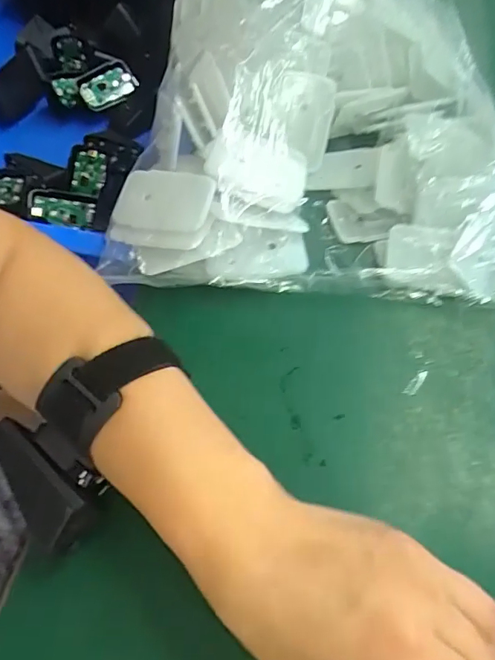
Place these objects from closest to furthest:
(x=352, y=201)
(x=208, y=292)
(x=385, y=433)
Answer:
(x=385, y=433) → (x=208, y=292) → (x=352, y=201)

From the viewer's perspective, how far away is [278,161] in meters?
0.312

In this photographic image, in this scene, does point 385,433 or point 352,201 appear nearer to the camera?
point 385,433

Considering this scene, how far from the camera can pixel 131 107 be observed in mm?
584

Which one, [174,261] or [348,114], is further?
[348,114]

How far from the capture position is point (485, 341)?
300 mm

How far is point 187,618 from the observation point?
243 millimetres

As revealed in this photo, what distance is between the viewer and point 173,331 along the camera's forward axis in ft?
0.998

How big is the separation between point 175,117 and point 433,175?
176 millimetres

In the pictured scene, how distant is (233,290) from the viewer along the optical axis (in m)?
0.312

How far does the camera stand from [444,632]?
17.3 centimetres

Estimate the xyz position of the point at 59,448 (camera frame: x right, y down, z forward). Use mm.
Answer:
(-91, 57, 238)

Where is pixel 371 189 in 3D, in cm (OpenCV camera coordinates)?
(9.0, -10.2, 34.2)

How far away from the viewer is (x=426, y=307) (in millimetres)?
312

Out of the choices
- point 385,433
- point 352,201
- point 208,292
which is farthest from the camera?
point 352,201

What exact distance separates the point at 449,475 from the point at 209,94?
0.304m

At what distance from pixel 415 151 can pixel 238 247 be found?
12.8cm

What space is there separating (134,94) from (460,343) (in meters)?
0.490

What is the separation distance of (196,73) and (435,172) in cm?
17.9

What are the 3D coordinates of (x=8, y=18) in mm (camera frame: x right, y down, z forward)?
(-306, -399, 606)

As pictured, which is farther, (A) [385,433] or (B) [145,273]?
(B) [145,273]

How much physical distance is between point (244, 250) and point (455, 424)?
0.166 m

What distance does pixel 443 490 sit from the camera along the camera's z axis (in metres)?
0.265
